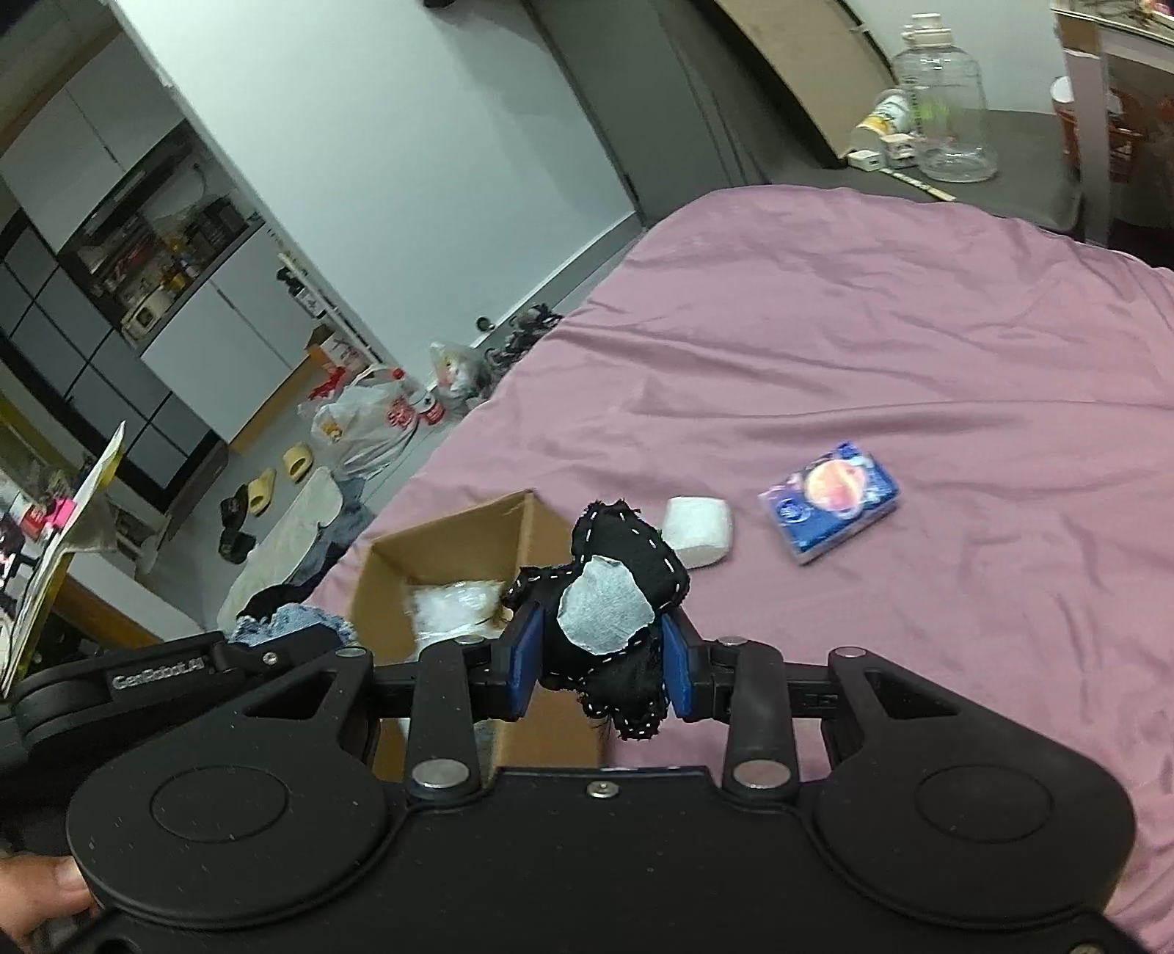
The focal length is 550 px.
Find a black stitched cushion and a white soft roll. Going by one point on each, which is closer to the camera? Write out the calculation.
Black stitched cushion: pixel (624, 580), depth ≈ 13.3 cm
White soft roll: pixel (698, 530), depth ≈ 33.5 cm
Depths: 13.3 < 33.5
Closer to the camera: black stitched cushion
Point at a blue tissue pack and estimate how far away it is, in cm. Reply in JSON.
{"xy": [830, 501], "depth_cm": 30.2}
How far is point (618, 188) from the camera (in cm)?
159.8
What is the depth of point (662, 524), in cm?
36.6
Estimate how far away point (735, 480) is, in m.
0.371
